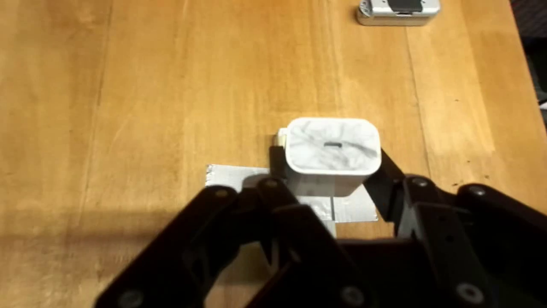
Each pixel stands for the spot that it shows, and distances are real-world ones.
Pixel (48, 84) and pixel (239, 13) sit about 193 millimeters from each other.
As the crow flies, pixel (364, 203) to pixel (217, 118) is 158 millimeters.
The real-world distance between pixel (105, 173) and pixel (407, 96) is approximately 302 millimeters.
Pixel (105, 173) appears at a camera distance of 266 millimeters.
Measured from the camera, pixel (217, 118) is 294 millimeters away.
